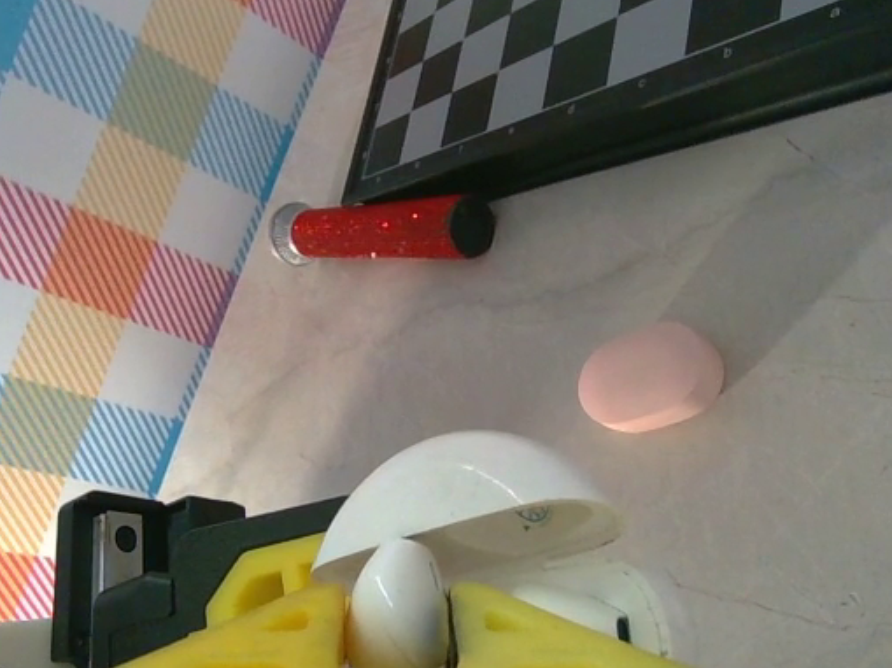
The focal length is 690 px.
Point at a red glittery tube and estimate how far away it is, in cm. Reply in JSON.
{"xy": [447, 227], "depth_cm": 40.3}
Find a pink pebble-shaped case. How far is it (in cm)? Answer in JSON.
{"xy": [658, 376], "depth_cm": 28.4}
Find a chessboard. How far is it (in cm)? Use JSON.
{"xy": [547, 60], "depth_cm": 37.2}
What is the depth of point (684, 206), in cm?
32.8
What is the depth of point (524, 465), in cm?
10.3
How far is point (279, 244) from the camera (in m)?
0.558
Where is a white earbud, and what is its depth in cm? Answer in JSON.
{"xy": [396, 632], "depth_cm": 7.7}
